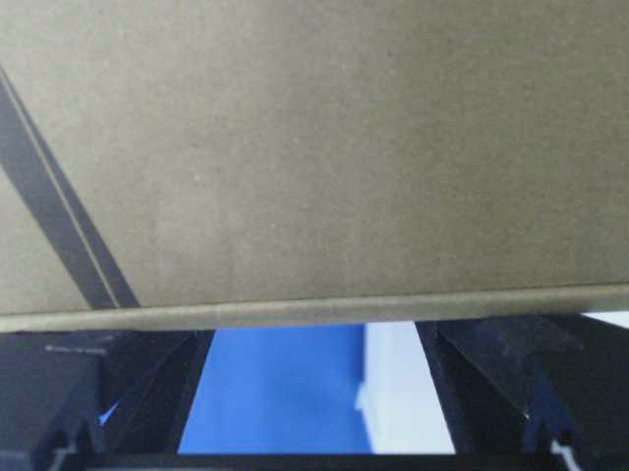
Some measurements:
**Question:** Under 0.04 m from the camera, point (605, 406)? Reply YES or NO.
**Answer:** NO.

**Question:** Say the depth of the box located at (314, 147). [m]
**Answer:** 0.092 m, roughly.

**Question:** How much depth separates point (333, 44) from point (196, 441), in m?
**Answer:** That's about 0.263 m.

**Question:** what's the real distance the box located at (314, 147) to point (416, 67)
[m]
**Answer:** Just about 0.018 m.

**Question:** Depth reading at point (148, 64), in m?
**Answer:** Roughly 0.087 m from the viewpoint.

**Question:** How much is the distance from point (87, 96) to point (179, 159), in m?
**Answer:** roughly 0.015 m

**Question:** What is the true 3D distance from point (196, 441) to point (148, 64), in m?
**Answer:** About 0.296 m, straight-line.

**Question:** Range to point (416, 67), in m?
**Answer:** 0.087 m, roughly.

